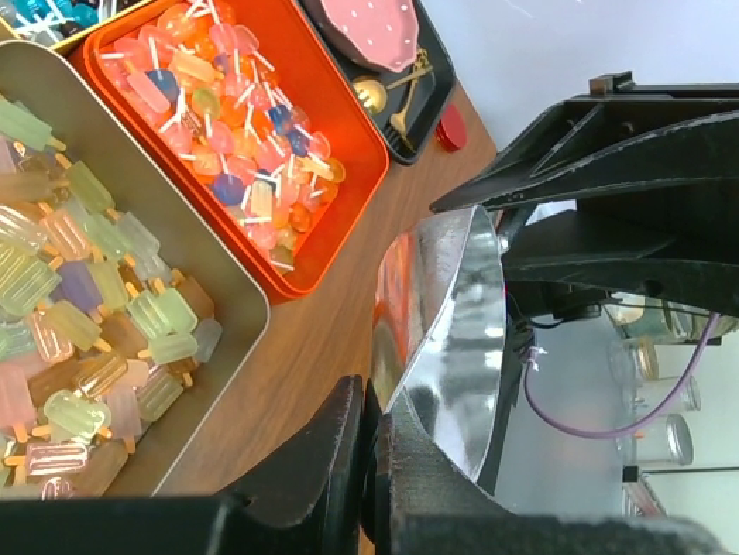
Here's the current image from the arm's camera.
Q1. Is the spot at (485, 81) more in the foreground than the spot at (528, 391)? (yes/no)
A1. no

Q2. I'd like the distance from the camera to the spot at (714, 194).
A2. approximately 0.191 m

Q3. So how far away from us is the spot at (316, 281) in this picture?
A3. approximately 0.363 m

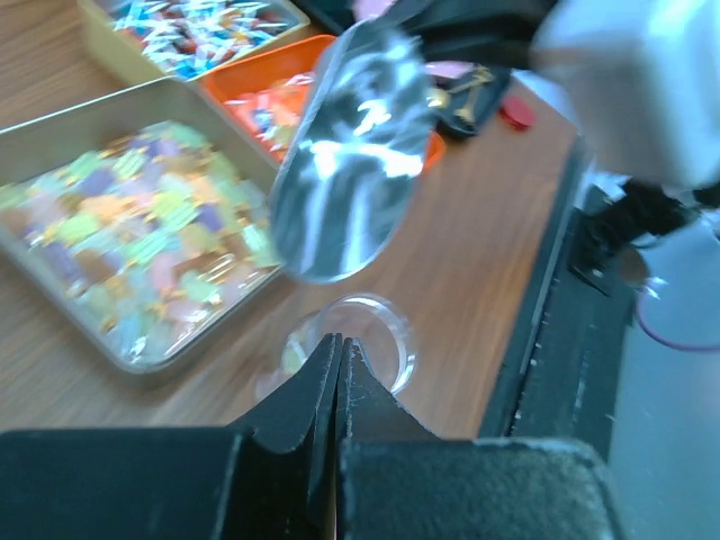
Q4. Is the spot at (592, 408) more in the foreground than the spot at (684, 343)? (yes/no)
A4. yes

Q5. I'd like the distance from the camera to the spot at (55, 232).
A5. approximately 0.310 m

Q6. So how far away from us is the spot at (155, 93) in this picture?
A6. approximately 0.358 m

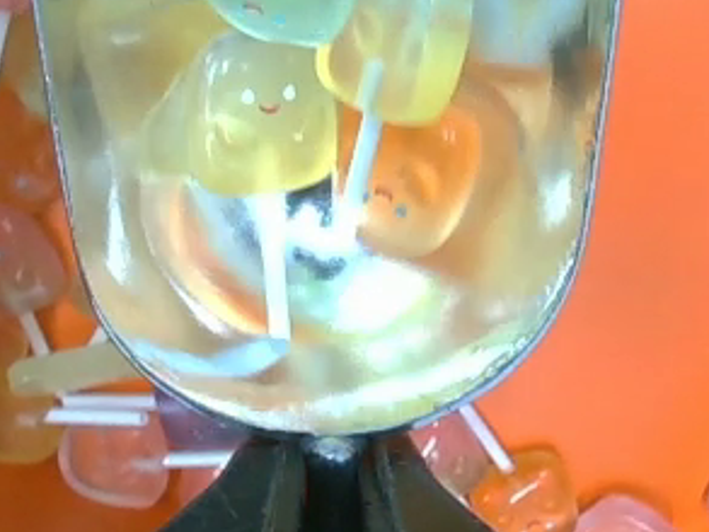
Q7. Is the spot at (591, 499) more in the foreground than the spot at (223, 216)? (yes/no)
A7. no

Q8. I'd like the distance from the camera to the spot at (627, 376).
A8. approximately 0.188 m

Q9. So how far away from us is the spot at (344, 64) in this picture?
A9. approximately 0.098 m

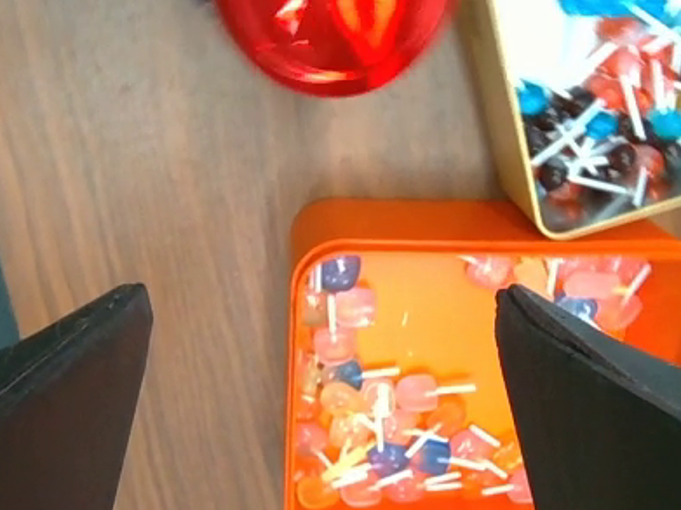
Q10. Is the spot at (636, 46) more in the foreground than the spot at (364, 347)? (yes/no)
A10. yes

Q11. I'd like the distance from the camera to the spot at (295, 319).
A11. approximately 0.293 m

Q12. So how far away from us is the spot at (108, 246) in this picture?
A12. approximately 0.331 m

